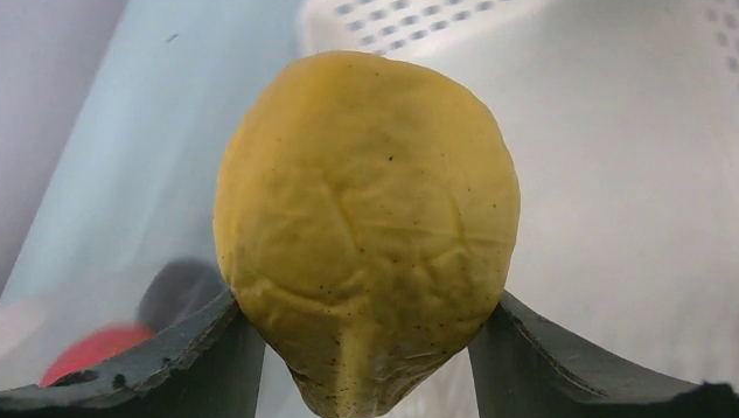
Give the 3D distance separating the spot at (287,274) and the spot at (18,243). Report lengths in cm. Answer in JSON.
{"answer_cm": 57.4}
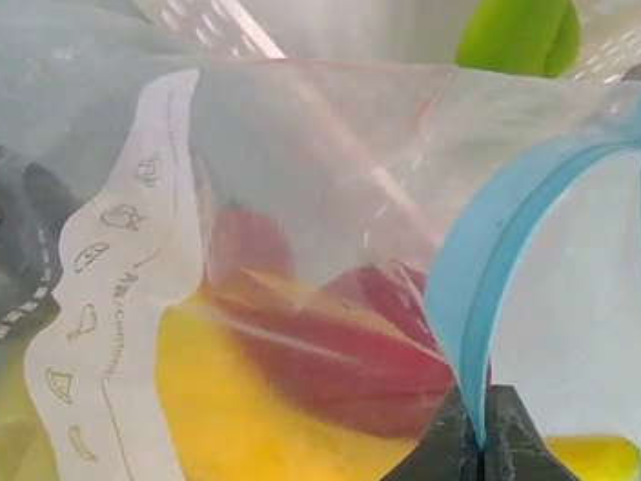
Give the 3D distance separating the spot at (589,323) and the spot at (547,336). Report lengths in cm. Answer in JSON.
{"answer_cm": 2.9}
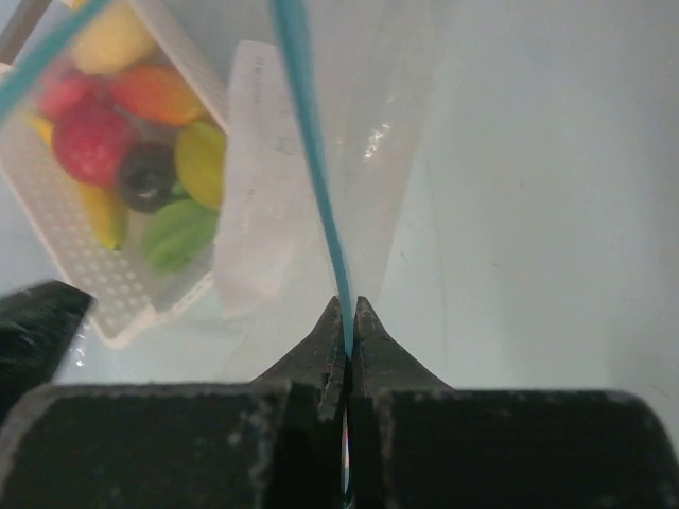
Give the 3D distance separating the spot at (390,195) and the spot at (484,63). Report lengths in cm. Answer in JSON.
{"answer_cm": 12.1}
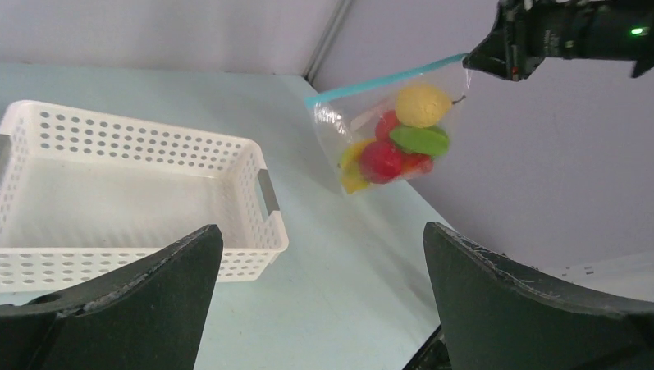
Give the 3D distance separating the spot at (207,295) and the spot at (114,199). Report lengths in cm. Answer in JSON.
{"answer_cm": 39.8}
